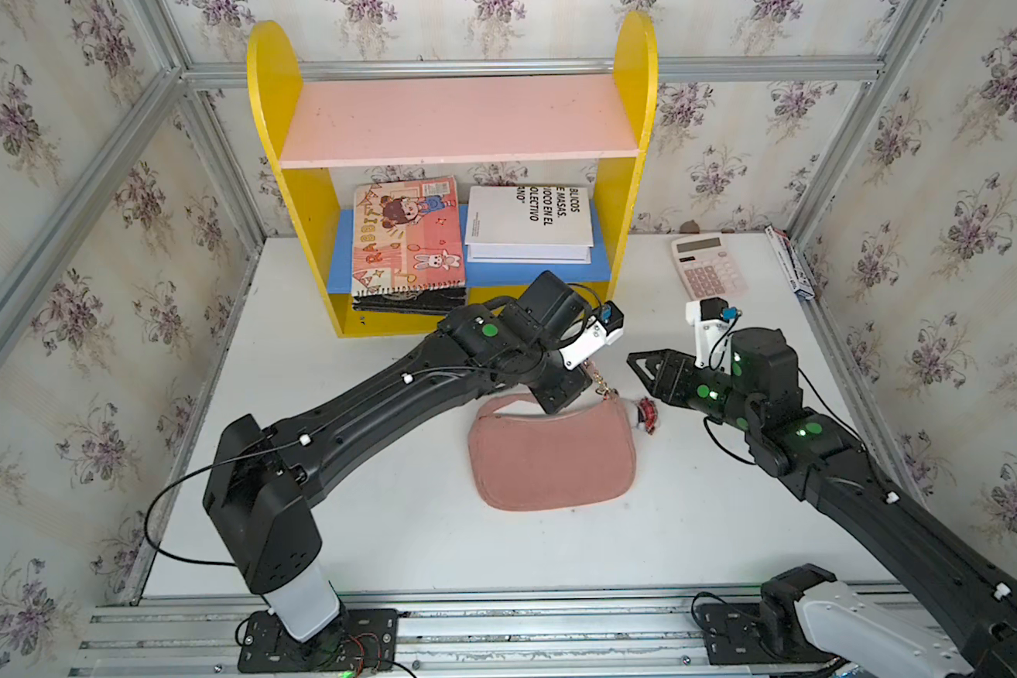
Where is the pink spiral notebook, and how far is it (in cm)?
(408, 237), 102.1 cm
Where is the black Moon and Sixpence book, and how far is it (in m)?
(388, 301), 1.082 m
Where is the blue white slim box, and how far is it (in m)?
(789, 255), 1.200 m
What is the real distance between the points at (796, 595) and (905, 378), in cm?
51.1
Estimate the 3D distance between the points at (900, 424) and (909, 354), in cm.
12.9
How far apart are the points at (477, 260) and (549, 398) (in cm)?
36.6
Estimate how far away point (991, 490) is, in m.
0.800
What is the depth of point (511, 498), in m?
0.854
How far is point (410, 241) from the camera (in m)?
1.014
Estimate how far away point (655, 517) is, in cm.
85.9
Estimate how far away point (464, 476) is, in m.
0.885
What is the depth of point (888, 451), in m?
0.973
